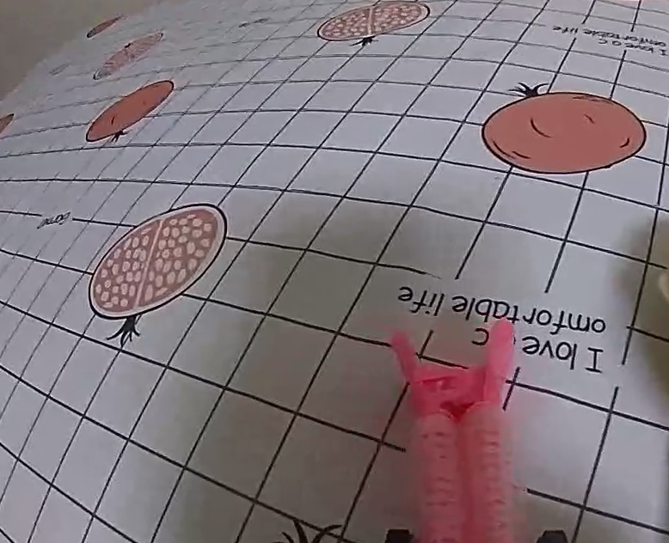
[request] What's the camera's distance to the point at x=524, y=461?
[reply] 12.5 centimeters
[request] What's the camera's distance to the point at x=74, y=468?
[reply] 17.0 centimeters
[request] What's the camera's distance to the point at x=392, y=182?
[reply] 20.9 centimeters
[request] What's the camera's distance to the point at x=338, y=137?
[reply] 24.1 centimeters
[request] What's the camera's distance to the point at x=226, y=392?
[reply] 16.8 centimeters
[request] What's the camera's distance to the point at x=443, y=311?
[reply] 16.2 centimeters
